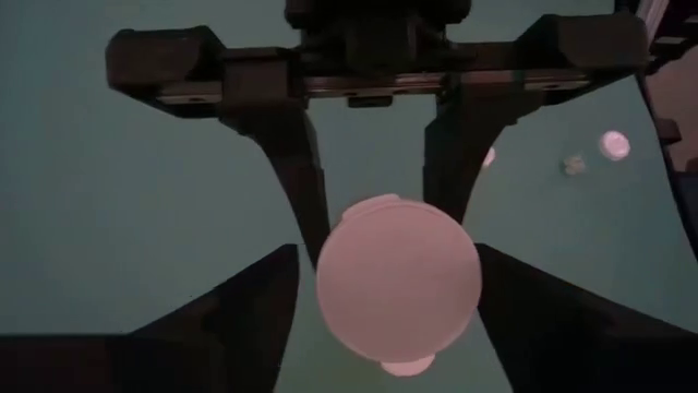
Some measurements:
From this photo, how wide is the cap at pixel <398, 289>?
About 4.7 cm.
